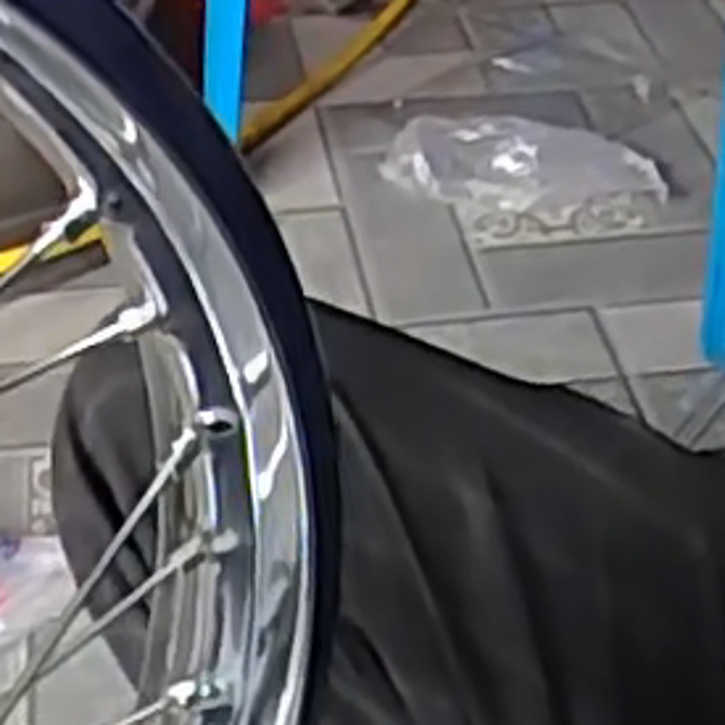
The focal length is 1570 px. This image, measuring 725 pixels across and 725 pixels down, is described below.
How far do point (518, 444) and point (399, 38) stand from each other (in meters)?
1.01

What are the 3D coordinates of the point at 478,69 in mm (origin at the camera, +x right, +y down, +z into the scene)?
(112, -282, 1496)

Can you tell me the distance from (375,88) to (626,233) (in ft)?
1.12

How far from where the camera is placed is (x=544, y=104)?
1.51 m

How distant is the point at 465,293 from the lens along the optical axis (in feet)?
4.07

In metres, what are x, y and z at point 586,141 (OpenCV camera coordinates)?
(0.193, -0.191, 1.334)

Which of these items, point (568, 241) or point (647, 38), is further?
point (647, 38)

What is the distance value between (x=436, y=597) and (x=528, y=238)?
821 mm

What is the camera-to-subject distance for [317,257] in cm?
124.8

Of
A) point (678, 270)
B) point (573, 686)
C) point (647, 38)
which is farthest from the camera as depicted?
point (647, 38)

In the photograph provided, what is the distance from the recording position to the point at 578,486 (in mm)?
543

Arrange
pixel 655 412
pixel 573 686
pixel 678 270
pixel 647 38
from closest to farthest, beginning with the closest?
1. pixel 573 686
2. pixel 655 412
3. pixel 678 270
4. pixel 647 38

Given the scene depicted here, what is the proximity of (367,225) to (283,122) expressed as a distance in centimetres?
19.5

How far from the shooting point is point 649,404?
3.749 feet

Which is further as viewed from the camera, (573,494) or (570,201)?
(570,201)

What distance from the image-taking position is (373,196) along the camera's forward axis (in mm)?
1315

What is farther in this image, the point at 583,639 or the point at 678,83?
the point at 678,83

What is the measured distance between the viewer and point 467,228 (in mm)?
1304

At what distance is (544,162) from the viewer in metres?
1.31

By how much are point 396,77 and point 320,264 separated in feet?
1.13

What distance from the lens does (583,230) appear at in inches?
51.85

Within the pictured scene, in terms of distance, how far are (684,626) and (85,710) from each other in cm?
48.2

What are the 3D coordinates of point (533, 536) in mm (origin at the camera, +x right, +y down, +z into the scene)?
(58, 59, 529)
